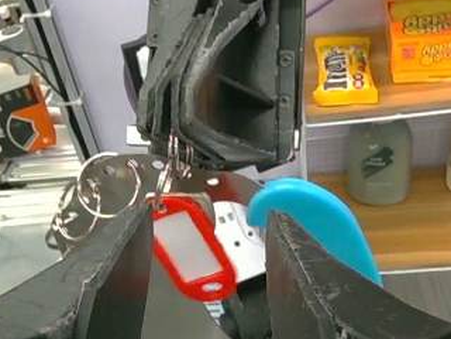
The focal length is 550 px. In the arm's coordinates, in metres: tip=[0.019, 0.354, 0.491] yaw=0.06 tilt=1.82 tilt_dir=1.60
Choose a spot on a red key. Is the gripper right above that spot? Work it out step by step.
Red key: pixel (193, 250)
Where the gripper would land: below the image
Offset right in the image ≈ -0.010 m
Offset up in the image ≈ 0.022 m
Image right, in the arm's axes = (cos(yaw), sin(yaw)) = (cos(0.06), sin(0.06)) = (0.998, 0.060)
Image up, in the arm's axes = (-sin(yaw), cos(yaw)) = (-0.060, 0.998)
Move = offset right × image right + offset up × image up = -0.010 × (0.998, 0.060) + 0.022 × (-0.060, 0.998) = (-0.011, 0.021) m
Goal = tip + move = (0.019, 0.354) + (-0.011, 0.021) = (0.008, 0.375) m
Distance to move = √((-0.011)² + 0.021²) = 0.024 m
Lined up (within 0.02 m)? 0.024 ≥ 0.02, so no
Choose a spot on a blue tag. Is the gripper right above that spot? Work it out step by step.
Blue tag: pixel (322, 223)
Where the gripper would land: below the image
Offset right in the image ≈ 0.034 m
Offset up in the image ≈ 0.029 m
Image right, in the arm's axes = (cos(yaw), sin(yaw)) = (cos(0.06), sin(0.06)) = (0.998, 0.060)
Image up, in the arm's axes = (-sin(yaw), cos(yaw)) = (-0.060, 0.998)
Move = offset right × image right + offset up × image up = 0.034 × (0.998, 0.060) + 0.029 × (-0.060, 0.998) = (0.032, 0.031) m
Goal = tip + move = (0.019, 0.354) + (0.032, 0.031) = (0.051, 0.385) m
Distance to move = √(0.032² + 0.031²) = 0.045 m
Lined up (within 0.02 m)? 0.045 ≥ 0.02, so no
